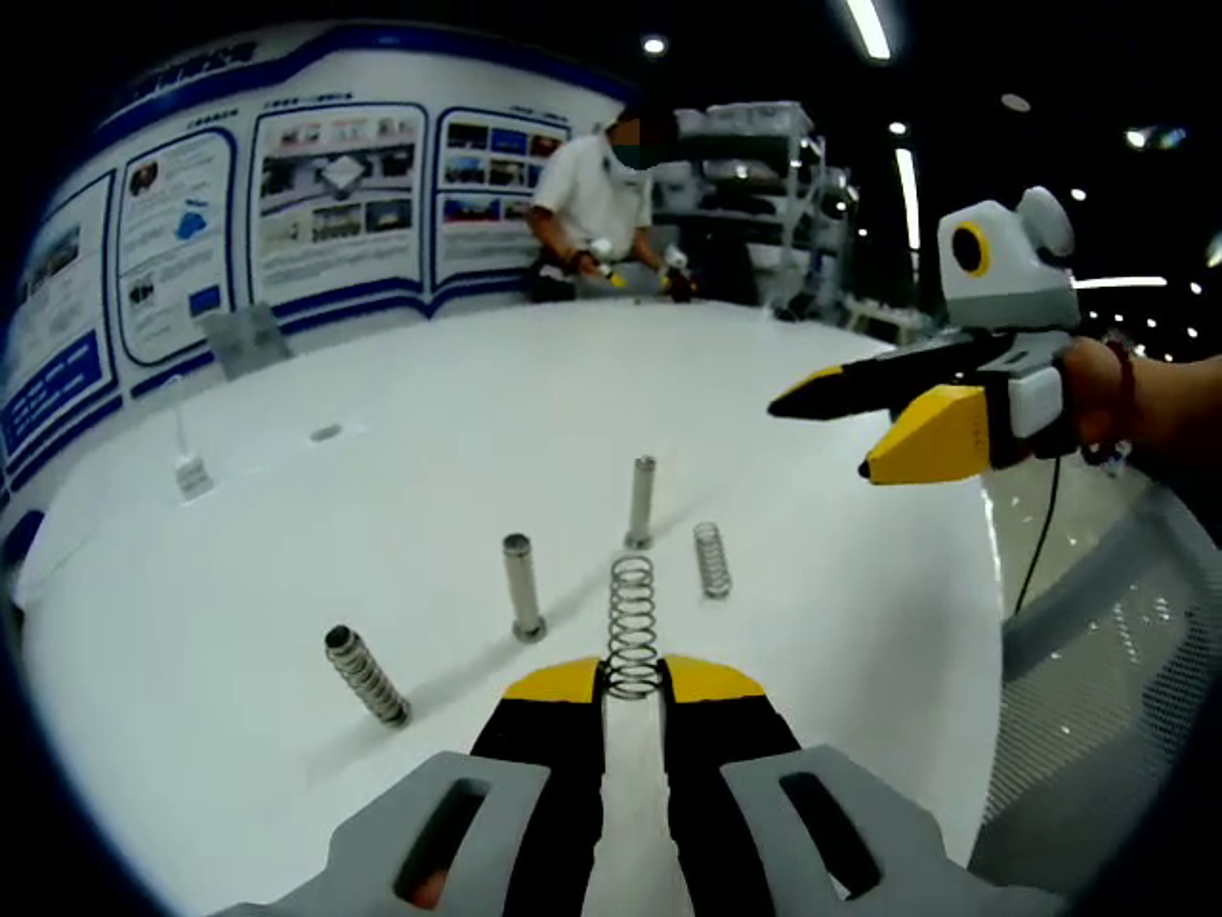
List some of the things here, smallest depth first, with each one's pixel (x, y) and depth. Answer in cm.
- metal pin with spring: [529, 625]; 17.8 cm
- metal pin with spring: [638, 537]; 24.3 cm

